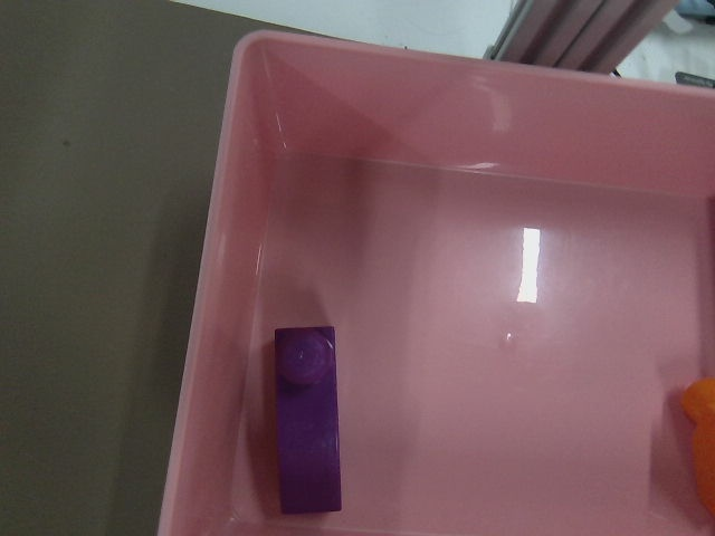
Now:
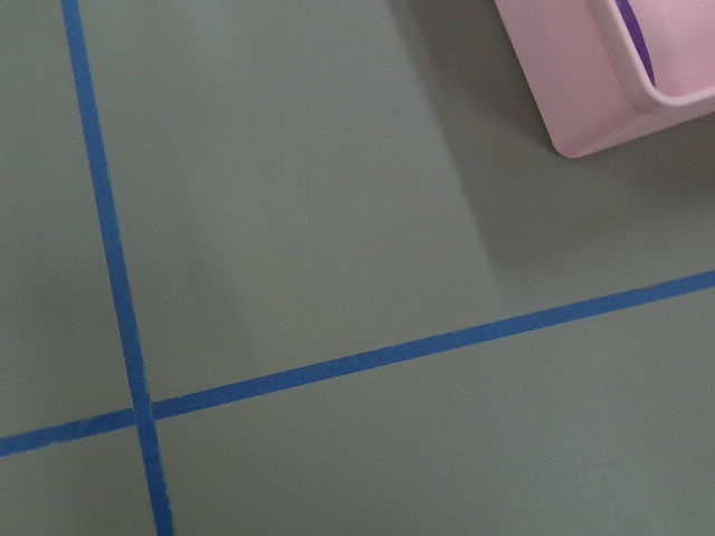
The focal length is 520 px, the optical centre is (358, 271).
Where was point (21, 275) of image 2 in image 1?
out of view
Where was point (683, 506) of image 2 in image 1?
out of view
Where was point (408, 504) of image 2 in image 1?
out of view
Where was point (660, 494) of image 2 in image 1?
out of view
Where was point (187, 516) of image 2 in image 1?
out of view
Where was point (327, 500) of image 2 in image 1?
out of view
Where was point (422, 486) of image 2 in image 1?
out of view
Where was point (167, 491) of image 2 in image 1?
out of view
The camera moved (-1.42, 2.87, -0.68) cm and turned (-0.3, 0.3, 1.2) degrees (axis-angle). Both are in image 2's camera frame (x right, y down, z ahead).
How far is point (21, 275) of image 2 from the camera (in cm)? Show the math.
In image 1: out of view, so can't triangulate
Depth ≈ 29.8 cm
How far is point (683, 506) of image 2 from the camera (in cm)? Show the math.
In image 1: out of view, so can't triangulate
Depth ≈ 30.9 cm
